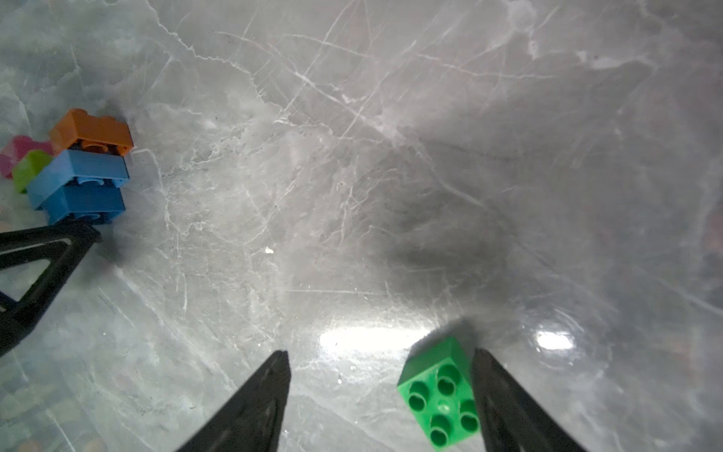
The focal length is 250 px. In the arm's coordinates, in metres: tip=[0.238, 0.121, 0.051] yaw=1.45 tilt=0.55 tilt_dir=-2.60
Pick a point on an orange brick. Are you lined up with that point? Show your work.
Orange brick: pixel (91, 130)
Going straight down, the gripper lands at: (402, 318)
Offset right in the picture ≈ -0.227 m
Offset up in the picture ≈ 0.105 m
Picture right, in the arm's axes = (cos(yaw), sin(yaw)) = (cos(1.45), sin(1.45)) = (0.121, 0.993)
Picture up, in the arm's axes = (-sin(yaw), cos(yaw)) = (-0.993, 0.121)
Move = offset right × picture right + offset up × picture up = -0.227 × (0.121, 0.993) + 0.105 × (-0.993, 0.121) = (-0.132, -0.213) m
Goal = tip + move = (0.238, 0.121) + (-0.132, -0.213) = (0.106, -0.092) m
Length of the move = √((-0.132)² + (-0.213)²) = 0.251 m
Lined up (within 0.02 m)? 0.251 ≥ 0.02, so no
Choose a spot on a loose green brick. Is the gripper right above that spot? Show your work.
Loose green brick: pixel (440, 391)
Going straight down, the gripper lands at: (402, 318)
Offset right in the picture ≈ 0.021 m
Offset up in the picture ≈ -0.019 m
Picture right, in the arm's axes = (cos(yaw), sin(yaw)) = (cos(1.45), sin(1.45)) = (0.121, 0.993)
Picture up, in the arm's axes = (-sin(yaw), cos(yaw)) = (-0.993, 0.121)
Move = offset right × picture right + offset up × picture up = 0.021 × (0.121, 0.993) + (-0.019) × (-0.993, 0.121) = (0.021, 0.019) m
Goal = tip + move = (0.238, 0.121) + (0.021, 0.019) = (0.259, 0.140) m
Length of the move = √(0.021² + 0.019²) = 0.028 m
Lined up (within 0.02 m)? 0.028 ≥ 0.02, so no
